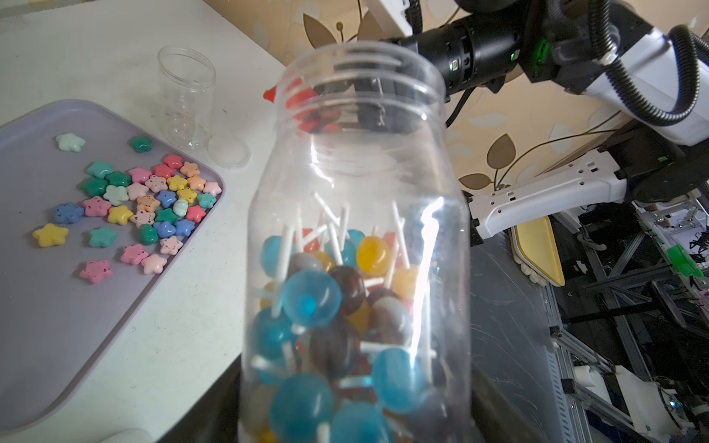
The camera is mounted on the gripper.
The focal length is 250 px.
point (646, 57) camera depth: 21.0 centimeters
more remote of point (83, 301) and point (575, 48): point (83, 301)
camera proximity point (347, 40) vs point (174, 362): point (174, 362)
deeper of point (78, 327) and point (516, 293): point (516, 293)
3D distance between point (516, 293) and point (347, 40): 75.9 centimeters
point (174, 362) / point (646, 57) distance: 52.6 centimeters
